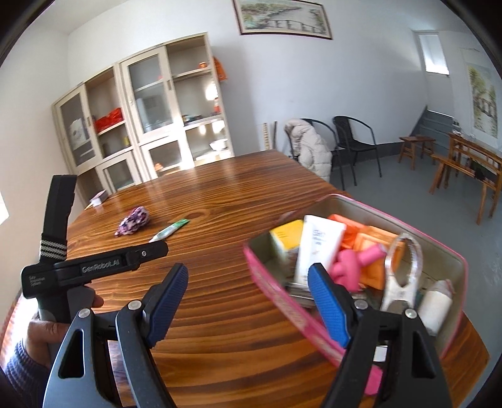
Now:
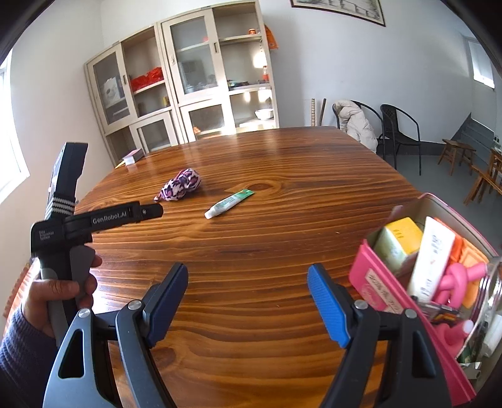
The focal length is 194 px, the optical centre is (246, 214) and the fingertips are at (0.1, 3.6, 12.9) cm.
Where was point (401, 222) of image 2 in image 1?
[290, 224]
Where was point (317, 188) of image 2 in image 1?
[240, 209]
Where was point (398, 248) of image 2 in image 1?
[281, 246]
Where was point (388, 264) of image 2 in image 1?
[280, 261]
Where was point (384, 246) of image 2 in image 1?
[275, 247]
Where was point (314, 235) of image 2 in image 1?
[229, 247]
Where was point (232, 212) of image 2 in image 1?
[170, 238]
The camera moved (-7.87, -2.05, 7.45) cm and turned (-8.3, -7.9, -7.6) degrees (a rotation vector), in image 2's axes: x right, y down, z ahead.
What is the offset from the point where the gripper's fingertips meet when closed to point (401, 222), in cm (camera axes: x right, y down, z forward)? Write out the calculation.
Same point in image 1: (290, 224)
Lens distortion: too large to triangulate
Depth ~ 15.8 cm
Right of the camera ~ 16.6 cm
Down from the camera ~ 0.9 cm
From the fingertips = (right, down, depth) - fingertips = (16.6, 0.9, 15.8) - (0.1, 3.6, 12.9) = (16.5, -2.7, 2.9) cm
If I closed now, would that point be between the fingertips? no
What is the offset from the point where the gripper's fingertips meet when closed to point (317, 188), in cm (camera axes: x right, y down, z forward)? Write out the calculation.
Same point in image 1: (240, 209)
Lens distortion: too large to triangulate
Depth ~ 33.4 cm
Right of the camera ~ 13.0 cm
Down from the camera ~ -4.8 cm
From the fingertips = (right, down, depth) - fingertips = (13.0, -4.8, 33.4) - (0.1, 3.6, 12.9) = (12.9, -8.4, 20.5) cm
If I closed now, would that point be between the fingertips? no
